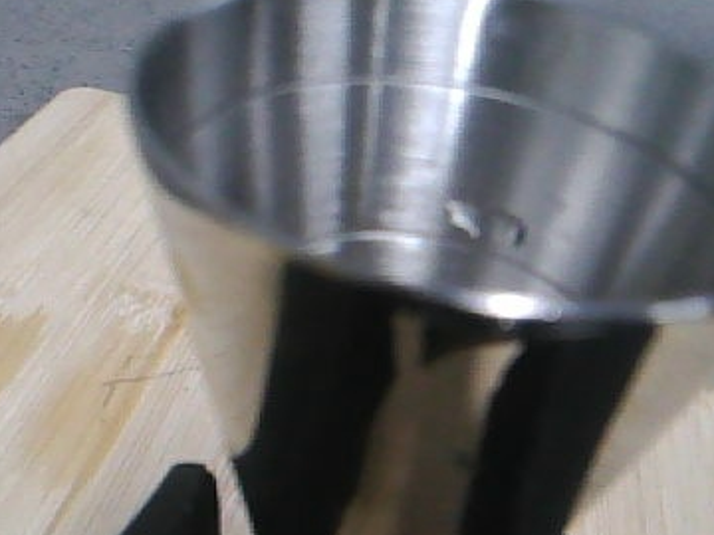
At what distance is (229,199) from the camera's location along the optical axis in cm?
7.9

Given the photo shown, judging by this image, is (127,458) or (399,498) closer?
(399,498)

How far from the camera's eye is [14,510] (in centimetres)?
17.5

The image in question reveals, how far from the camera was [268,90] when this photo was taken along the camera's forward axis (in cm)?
8.0

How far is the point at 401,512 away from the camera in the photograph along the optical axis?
0.213 feet

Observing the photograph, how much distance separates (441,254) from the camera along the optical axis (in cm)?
9.3

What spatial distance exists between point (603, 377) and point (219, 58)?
38 millimetres

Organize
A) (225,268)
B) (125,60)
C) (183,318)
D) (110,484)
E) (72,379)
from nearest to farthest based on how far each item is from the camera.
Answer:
(225,268) → (110,484) → (72,379) → (183,318) → (125,60)

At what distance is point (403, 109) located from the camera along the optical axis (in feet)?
0.285

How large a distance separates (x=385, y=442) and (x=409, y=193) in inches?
1.45

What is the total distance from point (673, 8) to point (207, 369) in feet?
1.709

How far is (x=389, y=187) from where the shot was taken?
0.296ft

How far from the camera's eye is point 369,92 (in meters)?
0.085

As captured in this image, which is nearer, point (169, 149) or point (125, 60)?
point (169, 149)

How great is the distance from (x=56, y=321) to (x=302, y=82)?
0.503ft

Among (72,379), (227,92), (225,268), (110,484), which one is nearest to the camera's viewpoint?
(225,268)

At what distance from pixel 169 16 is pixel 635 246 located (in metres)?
0.372

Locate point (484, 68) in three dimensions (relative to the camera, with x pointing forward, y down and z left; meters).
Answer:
(0.084, -0.017, -0.011)

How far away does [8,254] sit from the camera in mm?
236

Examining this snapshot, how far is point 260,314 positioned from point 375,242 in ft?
0.125

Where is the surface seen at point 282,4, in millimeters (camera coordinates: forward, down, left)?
(76, -21, 6)

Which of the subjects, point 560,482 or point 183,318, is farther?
point 183,318

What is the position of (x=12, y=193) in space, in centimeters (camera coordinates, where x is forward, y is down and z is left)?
(25.8, -2.0, 9.1)
